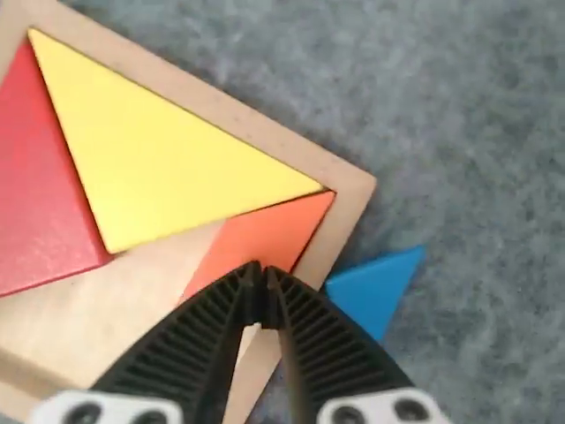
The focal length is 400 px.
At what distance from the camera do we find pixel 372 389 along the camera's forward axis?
0.081 meters

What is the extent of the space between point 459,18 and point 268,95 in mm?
66

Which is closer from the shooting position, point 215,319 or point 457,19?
point 215,319

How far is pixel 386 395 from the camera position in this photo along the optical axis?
0.076 meters

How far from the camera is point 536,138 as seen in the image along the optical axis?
0.134 m

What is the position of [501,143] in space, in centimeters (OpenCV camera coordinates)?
(7.4, -2.1, 13.4)

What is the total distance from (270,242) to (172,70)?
6.0 cm

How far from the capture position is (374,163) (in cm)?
13.4

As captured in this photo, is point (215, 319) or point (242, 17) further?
point (242, 17)

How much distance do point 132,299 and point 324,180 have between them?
74 mm

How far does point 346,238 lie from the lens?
12.8cm

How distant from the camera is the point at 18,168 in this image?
121 millimetres

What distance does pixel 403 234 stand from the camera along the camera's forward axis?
0.448 ft

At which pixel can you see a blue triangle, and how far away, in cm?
(375, 283), 12.7 cm

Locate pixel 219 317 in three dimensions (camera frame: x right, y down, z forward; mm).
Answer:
(-15, 28, 102)

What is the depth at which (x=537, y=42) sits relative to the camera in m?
0.130

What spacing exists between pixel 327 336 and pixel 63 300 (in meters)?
0.091

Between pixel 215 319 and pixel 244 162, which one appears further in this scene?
pixel 244 162
